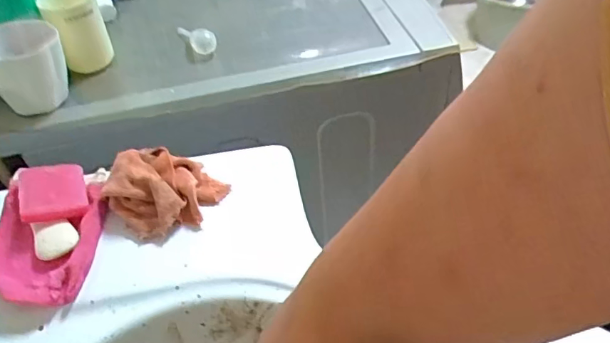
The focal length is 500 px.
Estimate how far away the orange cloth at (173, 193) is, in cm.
49.4
